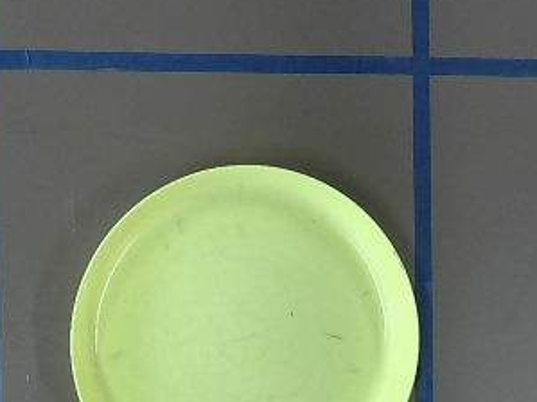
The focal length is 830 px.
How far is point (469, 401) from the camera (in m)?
0.471
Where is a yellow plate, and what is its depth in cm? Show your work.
Position in the image: (245, 332)
Edges: (70, 340), (417, 340)
Span in pixels = 417 - 70 = 347 px
Physical span ~ 18.6 cm
Depth = focal length * physical span / span in pixels = 830 * 18.6 / 347 = 44.5 cm
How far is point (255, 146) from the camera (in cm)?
44.9
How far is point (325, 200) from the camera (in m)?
0.442
